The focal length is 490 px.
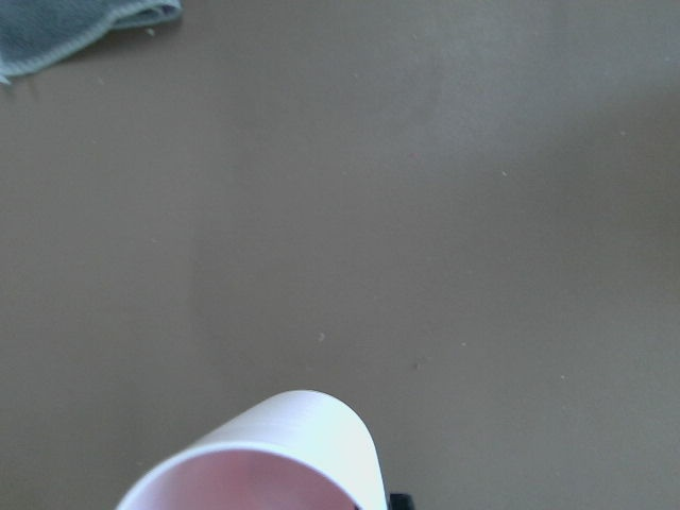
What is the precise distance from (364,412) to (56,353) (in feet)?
0.528

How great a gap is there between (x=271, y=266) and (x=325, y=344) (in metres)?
0.048

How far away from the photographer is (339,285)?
0.243m

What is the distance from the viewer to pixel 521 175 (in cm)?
23.9

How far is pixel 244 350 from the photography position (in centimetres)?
24.5

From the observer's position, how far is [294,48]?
252mm

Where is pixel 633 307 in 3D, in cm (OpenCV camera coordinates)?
(13.7, 2.5, 23.0)

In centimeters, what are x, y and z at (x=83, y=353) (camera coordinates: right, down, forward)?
(-13.2, 5.1, 25.2)

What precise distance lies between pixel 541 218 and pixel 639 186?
48mm

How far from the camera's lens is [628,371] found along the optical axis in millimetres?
229

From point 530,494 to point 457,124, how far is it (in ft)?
0.589

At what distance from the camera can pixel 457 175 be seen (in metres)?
0.241

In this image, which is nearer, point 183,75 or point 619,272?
point 619,272

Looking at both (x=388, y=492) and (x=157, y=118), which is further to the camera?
(x=157, y=118)

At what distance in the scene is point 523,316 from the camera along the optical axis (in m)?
0.234

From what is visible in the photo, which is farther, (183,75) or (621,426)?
(183,75)

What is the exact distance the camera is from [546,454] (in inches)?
9.03

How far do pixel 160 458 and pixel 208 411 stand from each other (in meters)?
0.034

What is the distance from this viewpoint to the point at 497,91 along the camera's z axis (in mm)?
242

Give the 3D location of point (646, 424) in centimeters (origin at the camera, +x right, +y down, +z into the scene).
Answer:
(14.1, 7.9, 22.6)

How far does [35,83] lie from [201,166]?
104 millimetres
